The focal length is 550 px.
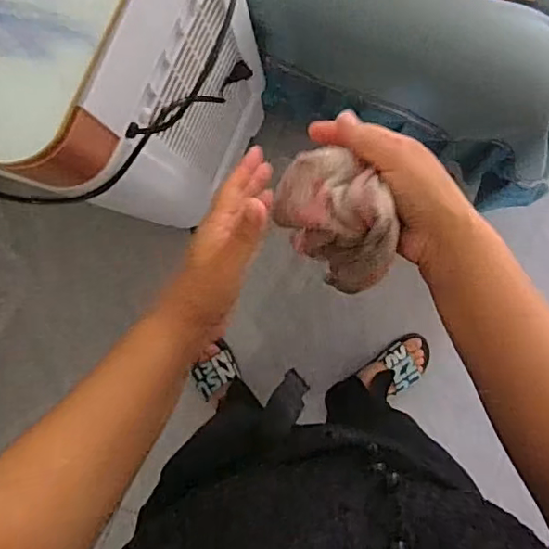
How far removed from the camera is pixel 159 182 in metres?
0.747

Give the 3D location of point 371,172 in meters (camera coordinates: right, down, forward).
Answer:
(0.070, -0.074, 0.380)

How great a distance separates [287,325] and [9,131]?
95.7 cm

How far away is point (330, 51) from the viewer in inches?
35.35

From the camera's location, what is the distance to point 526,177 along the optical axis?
35.83 inches

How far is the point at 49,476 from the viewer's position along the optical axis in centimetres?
37.0

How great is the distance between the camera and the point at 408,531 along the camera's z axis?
0.853 feet

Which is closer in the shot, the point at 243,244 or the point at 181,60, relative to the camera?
the point at 243,244

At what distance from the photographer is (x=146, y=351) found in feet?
1.332

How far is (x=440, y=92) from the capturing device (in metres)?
0.877

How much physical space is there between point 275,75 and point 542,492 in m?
0.900

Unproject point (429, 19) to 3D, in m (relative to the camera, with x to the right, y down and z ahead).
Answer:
(0.243, -0.400, 0.799)

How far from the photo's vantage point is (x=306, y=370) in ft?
4.404

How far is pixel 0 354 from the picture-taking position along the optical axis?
1440 mm

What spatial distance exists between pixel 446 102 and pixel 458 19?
0.467 ft

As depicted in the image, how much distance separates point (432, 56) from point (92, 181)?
575mm

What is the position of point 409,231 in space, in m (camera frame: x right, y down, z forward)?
(0.099, -0.033, 0.389)

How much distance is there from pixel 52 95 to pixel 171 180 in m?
0.306

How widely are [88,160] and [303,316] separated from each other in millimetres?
858
